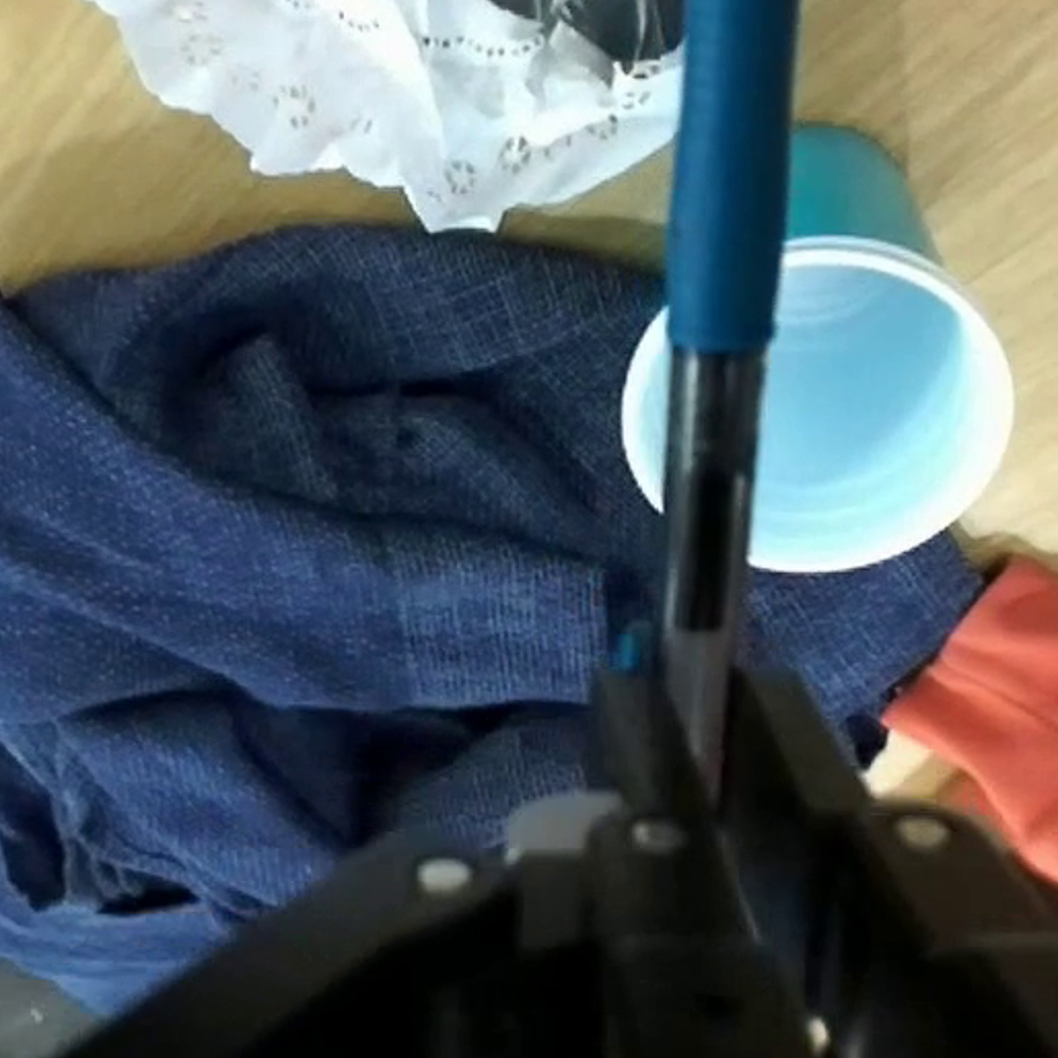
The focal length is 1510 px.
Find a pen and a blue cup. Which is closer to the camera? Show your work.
Pen: pixel (731, 138), depth ≈ 15.2 cm
Blue cup: pixel (882, 404), depth ≈ 44.4 cm
Depths: 15.2 < 44.4
Answer: pen
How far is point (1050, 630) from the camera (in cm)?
54.1
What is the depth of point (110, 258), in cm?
53.3
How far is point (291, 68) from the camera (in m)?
0.460
